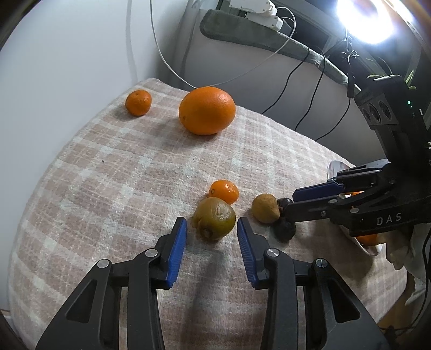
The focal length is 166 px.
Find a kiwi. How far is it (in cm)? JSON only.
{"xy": [215, 220], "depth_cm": 11.4}
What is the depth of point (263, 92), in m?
0.393
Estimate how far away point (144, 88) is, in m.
0.248
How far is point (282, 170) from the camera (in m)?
0.218
